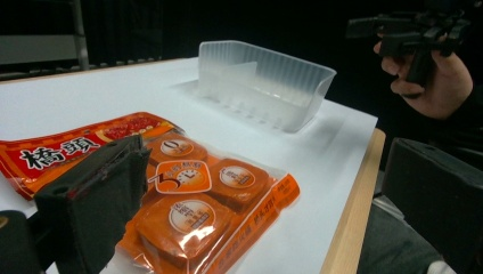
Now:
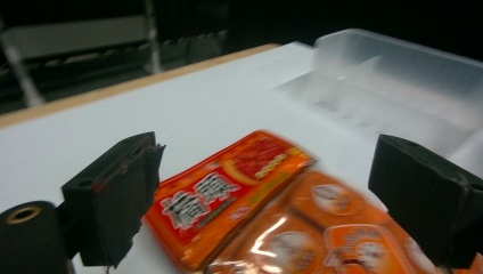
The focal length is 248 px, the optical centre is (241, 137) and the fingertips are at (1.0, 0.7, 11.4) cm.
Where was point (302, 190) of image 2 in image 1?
[153, 143]
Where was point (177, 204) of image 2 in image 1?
[37, 154]
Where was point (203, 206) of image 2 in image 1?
[65, 156]
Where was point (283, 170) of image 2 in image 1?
[148, 134]
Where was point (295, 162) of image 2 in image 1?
[161, 130]
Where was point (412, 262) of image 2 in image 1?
[219, 179]
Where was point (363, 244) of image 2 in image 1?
[186, 171]
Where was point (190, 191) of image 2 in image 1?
[55, 147]
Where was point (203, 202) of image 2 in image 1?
[65, 154]
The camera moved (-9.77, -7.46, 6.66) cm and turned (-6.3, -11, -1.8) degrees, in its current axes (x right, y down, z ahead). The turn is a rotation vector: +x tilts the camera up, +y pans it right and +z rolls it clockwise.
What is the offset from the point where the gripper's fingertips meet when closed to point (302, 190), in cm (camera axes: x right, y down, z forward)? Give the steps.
Same point in image 1: (153, 143)
Lens distortion: small
With the camera's turn undone = (153, 143) rotated by (6.3, 11, 1.8) degrees = (204, 114)
Disparity in x = 204 - 302 = -98 px
Pixels from centre = 204 - 241 = -37 px
Depth = (focal length * move right - pixels from centre * move ahead) / disparity = (248 * (-9.77) - (-37) * 6.66) / (-98) = (-2422.96 - (-246.42)) / (-98) = -2176.54 / (-98) = 22.2 cm
Right of the camera = (x - centre x) * depth / focal length = (302 - 241) * 22.2 / 248 = 5.5 cm
Down from the camera = (y - centre y) * depth / focal length = (190 - 137) * 22.2 / 248 = 4.7 cm
Offset = (right, down, depth) - fingertips = (5.5, 4.7, 22.2) - (1.0, 0.7, 11.4) = (4.5, 4.0, 10.8) cm
Between the fingers? no
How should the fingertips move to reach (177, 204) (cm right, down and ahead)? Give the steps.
Same point in image 1: (37, 154)
Lens distortion: small
With the camera's turn undone = (37, 154) rotated by (6.3, 11, 1.8) degrees = (107, 121)
Disparity in y = 121 - 204 = -83 px
Pixels from centre = 121 - 137 = -16 px
Depth = (focal length * move down - pixels from centre * move ahead) / disparity = (248 * (-7.46) - (-16) * 6.66) / (-83) = (-1850.08 - (-106.56)) / (-83) = -1743.52 / (-83) = 21.0 cm
Right of the camera = (x - centre x) * depth / focal length = (177 - 241) * 21.0 / 248 = -5.4 cm
Down from the camera = (y - centre y) * depth / focal length = (204 - 137) * 21.0 / 248 = 5.7 cm
Offset = (right, down, depth) - fingertips = (-5.4, 5.7, 21.0) - (1.0, 0.7, 11.4) = (-6.4, 5.0, 9.6) cm
Between the fingers? no
